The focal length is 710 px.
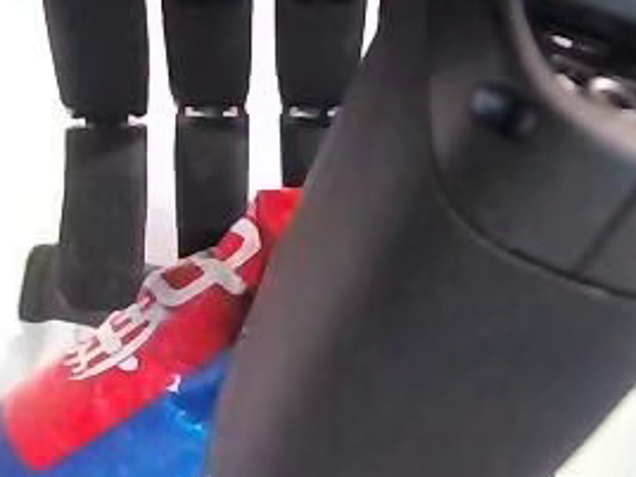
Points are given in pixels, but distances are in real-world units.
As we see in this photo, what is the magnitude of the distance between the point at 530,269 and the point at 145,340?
64mm

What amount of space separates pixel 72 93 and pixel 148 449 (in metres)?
0.076

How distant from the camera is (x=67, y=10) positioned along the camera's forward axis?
0.414 ft

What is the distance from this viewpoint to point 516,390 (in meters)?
0.066

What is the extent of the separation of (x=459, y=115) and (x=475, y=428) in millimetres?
31

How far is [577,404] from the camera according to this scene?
67mm

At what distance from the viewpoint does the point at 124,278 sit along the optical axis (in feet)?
0.494

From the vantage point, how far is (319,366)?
0.237ft

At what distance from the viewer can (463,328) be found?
0.064 m

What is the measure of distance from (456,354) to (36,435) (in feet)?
0.211

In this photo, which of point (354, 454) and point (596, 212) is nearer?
point (596, 212)

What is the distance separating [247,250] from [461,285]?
0.057 meters

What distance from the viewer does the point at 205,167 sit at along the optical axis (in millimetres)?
145

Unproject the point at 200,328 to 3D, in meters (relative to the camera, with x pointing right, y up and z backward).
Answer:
(-0.017, -0.013, -0.106)

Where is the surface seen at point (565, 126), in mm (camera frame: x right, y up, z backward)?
(18, 8, -51)

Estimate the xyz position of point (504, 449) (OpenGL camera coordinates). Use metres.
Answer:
(0.018, -0.020, -0.071)

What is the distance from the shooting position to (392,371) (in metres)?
0.069

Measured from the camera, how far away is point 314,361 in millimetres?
72
